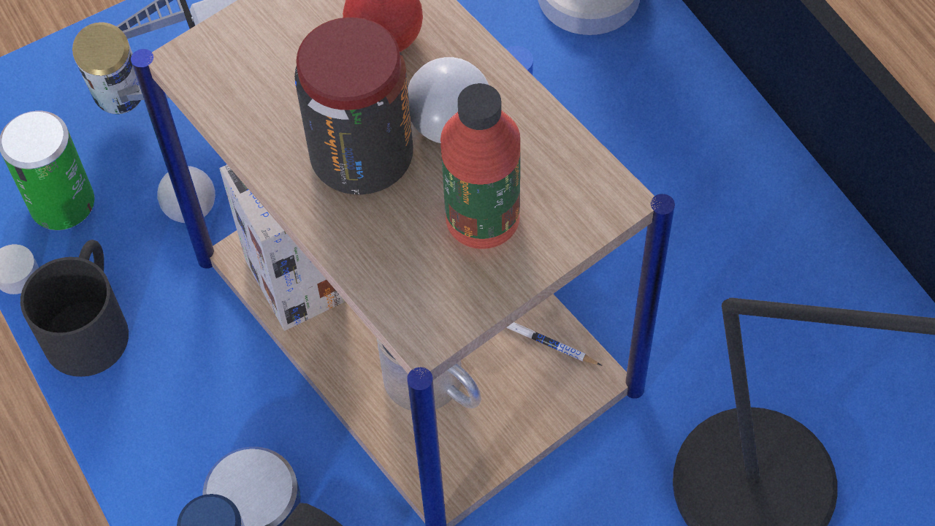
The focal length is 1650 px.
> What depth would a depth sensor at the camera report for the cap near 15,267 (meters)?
1.61
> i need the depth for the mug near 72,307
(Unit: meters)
1.61
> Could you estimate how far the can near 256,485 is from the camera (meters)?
1.48
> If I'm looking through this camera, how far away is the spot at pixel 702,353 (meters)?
1.57
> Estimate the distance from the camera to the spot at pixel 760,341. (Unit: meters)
1.58
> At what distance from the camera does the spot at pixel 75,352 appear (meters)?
1.53
